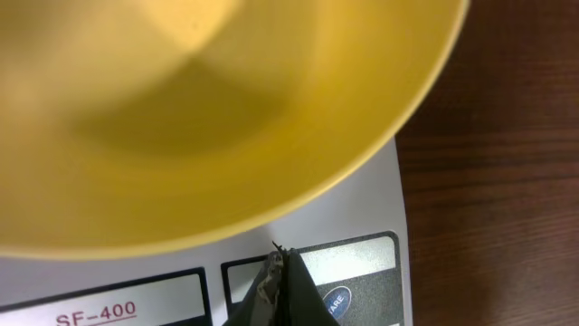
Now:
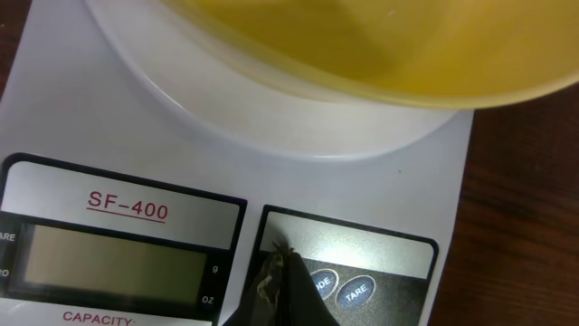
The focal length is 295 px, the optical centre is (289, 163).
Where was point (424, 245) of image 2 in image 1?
[383, 239]
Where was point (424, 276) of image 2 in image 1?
[393, 265]
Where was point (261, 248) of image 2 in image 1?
[233, 301]
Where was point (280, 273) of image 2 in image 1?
on the gripper
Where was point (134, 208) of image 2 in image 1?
[103, 315]
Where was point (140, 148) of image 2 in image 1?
[86, 261]
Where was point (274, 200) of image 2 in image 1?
[228, 257]
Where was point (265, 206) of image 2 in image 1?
[222, 265]
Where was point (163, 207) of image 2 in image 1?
[129, 303]
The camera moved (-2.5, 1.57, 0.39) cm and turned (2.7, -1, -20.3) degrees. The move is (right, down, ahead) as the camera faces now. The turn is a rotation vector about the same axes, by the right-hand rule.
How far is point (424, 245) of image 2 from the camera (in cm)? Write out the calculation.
Match in image 1: (383, 239)
Lens distortion: small
Without the rotation = (383, 239) rotated by (-2.7, 1, 20.3) degrees = (355, 284)
Parallax in x = 355 - 424 = -69 px
Pixels from centre = 355 - 289 = 66 px
Depth = (focal length * move right - pixels from centre * move ahead) / parallax = (295 * (-2.5) - 66 * 0.39) / (-69) = (-737.5 - 25.74) / (-69) = -763.24 / (-69) = 11.1 cm
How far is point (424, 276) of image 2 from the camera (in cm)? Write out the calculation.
Match in image 1: (393, 265)
Lens distortion: small
Without the rotation = (393, 265) rotated by (-2.7, 1, 20.3) degrees = (355, 313)
Parallax in x = 355 - 424 = -69 px
Pixels from centre = 355 - 289 = 66 px
Depth = (focal length * move right - pixels from centre * move ahead) / parallax = (295 * (-2.5) - 66 * 0.39) / (-69) = (-737.5 - 25.74) / (-69) = -763.24 / (-69) = 11.1 cm
